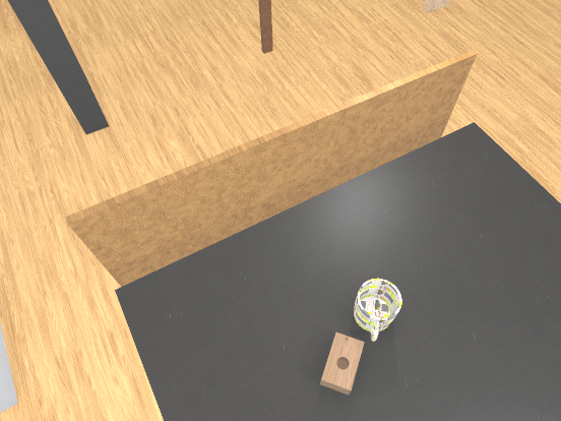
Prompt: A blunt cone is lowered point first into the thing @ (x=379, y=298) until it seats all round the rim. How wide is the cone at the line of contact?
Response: about 9 centimetres

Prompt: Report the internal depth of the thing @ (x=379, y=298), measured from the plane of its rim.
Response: about 9 centimetres

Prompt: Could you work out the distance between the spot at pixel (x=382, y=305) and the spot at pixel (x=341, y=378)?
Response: about 21 centimetres

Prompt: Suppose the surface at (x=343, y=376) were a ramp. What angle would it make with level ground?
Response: about 0 deg

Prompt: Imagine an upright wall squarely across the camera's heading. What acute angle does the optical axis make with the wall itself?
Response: about 33 deg

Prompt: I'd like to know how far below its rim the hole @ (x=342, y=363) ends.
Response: about 2 centimetres

